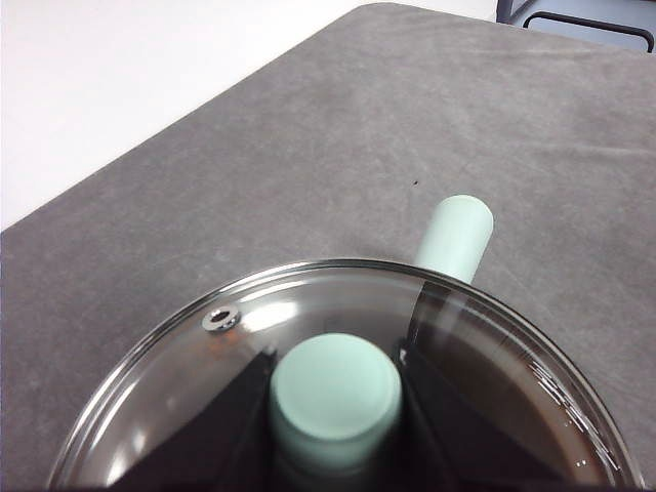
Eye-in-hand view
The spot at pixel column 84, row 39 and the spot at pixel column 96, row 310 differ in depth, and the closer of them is the spot at pixel column 96, row 310.
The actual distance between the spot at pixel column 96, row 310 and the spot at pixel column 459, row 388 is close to 0.296 meters.
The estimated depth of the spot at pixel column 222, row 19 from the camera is 0.535 meters.
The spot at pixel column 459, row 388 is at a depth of 0.169 meters.
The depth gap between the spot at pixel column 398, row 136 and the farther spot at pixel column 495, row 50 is 0.117 meters.
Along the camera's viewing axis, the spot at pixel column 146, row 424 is 0.159 meters out.
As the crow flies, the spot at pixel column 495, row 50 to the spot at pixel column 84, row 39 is 0.476 meters.
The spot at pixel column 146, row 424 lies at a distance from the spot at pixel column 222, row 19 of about 0.499 meters.
